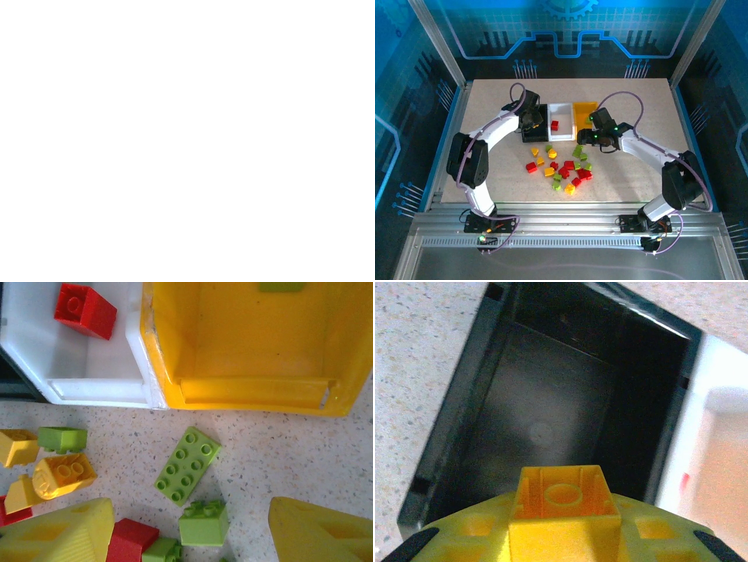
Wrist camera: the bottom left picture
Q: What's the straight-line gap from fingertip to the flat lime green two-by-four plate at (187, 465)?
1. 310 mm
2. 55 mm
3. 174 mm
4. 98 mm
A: 4
